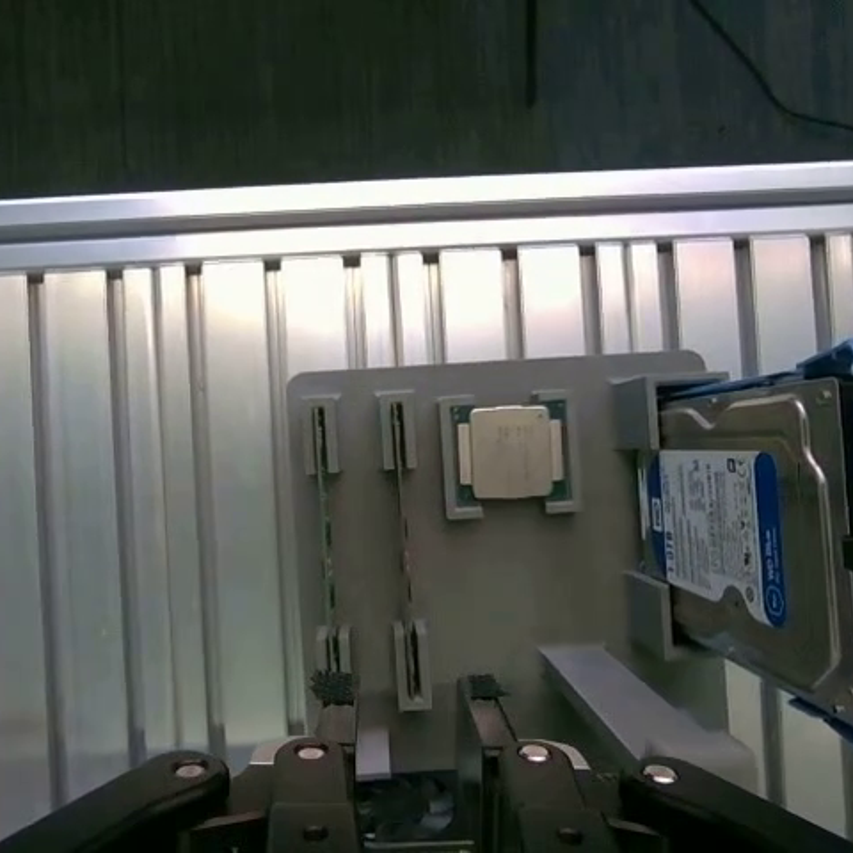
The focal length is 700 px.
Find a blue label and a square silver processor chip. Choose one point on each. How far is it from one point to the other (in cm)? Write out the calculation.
Blue label: at (740, 534), depth ~ 25.0 cm
Square silver processor chip: at (509, 454), depth ~ 33.0 cm
Difference across the image ~ 7.3 cm
Depth difference = 33.0 - 25.0 = 8.0 cm
Total distance = sqrt(difference across the image**2 + depth difference**2) = sqrt(7.3**2 + 8.0**2) = 10.8 cm
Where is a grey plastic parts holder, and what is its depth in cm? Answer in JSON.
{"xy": [589, 613], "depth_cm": 34.3}
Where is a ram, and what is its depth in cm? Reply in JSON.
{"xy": [326, 551], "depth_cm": 33.8}
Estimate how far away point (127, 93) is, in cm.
121.1
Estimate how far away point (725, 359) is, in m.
0.354
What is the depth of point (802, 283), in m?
0.357
